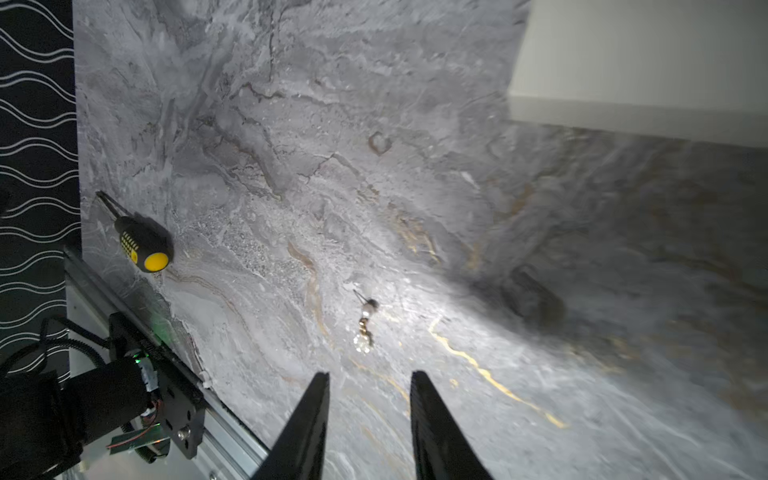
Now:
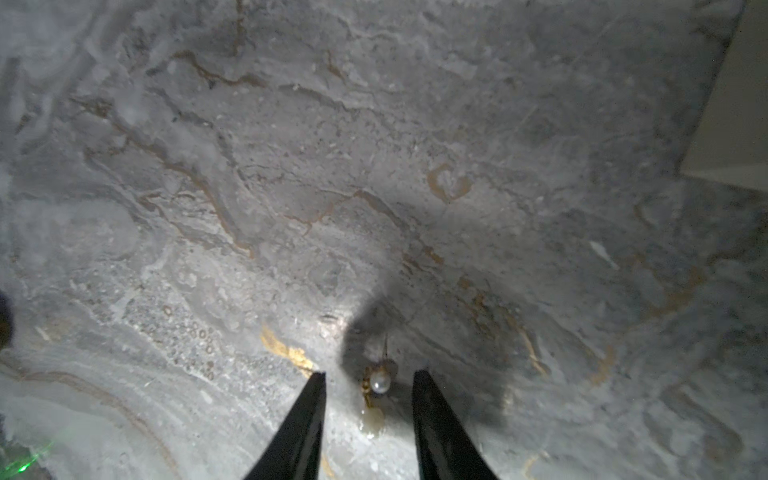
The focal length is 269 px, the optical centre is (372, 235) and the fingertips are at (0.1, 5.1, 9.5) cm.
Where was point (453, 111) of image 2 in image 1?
[380, 97]
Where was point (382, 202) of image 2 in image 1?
[345, 159]
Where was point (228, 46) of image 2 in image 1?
[266, 76]
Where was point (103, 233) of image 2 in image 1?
[212, 193]
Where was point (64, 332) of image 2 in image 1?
[196, 252]
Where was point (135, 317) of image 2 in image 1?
[227, 241]
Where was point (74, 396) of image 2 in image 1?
[201, 290]
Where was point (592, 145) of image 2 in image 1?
[459, 108]
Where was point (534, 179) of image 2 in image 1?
[427, 135]
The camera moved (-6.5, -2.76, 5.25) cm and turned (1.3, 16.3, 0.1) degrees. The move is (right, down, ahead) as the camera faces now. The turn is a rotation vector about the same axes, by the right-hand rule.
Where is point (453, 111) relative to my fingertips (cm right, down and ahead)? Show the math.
In image 1: (380, 97)
Lens distortion: small
Without the rotation = (380, 97) rotated by (-1.3, -16.3, -0.1) degrees = (302, 100)
Shift in x = 302 - 453 = -151 px
Pixels from centre = 302 - 372 = -70 px
Depth = (focal length * move right - pixels from centre * move ahead) / shift = (269 * (-6.5) - (-70) * 5.25) / (-151) = (-1748.5 - (-367.5)) / (-151) = -1381 / (-151) = 9.1 cm
Right of the camera ~ 2.8 cm
Down from the camera ~ -3.9 cm
From the fingertips = (right, down, depth) - fingertips = (2.8, -3.9, 9.1) - (0.1, 5.1, 9.5) = (2.7, -9.0, -0.4) cm
Is that point where the fingertips would close? no
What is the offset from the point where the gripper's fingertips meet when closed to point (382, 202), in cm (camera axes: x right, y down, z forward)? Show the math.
In image 1: (345, 159)
Lens distortion: small
Without the rotation = (345, 159) rotated by (-1.3, -16.3, -0.1) degrees = (263, 160)
Shift in x = 263 - 382 = -119 px
Pixels from centre = 263 - 372 = -109 px
Depth = (focal length * move right - pixels from centre * move ahead) / shift = (269 * (-6.5) - (-109) * 5.25) / (-119) = (-1748.5 - (-572.25)) / (-119) = -1176.25 / (-119) = 9.9 cm
Right of the camera = (x - centre x) * depth / focal length = (382 - 372) * 9.9 / 269 = 0.4 cm
Down from the camera = (y - centre y) * depth / focal length = (202 - 235) * 9.9 / 269 = -1.2 cm
From the fingertips = (right, down, depth) - fingertips = (0.4, -1.2, 9.9) - (0.1, 5.1, 9.5) = (0.3, -6.3, 0.4) cm
Is that point where the fingertips would close? no
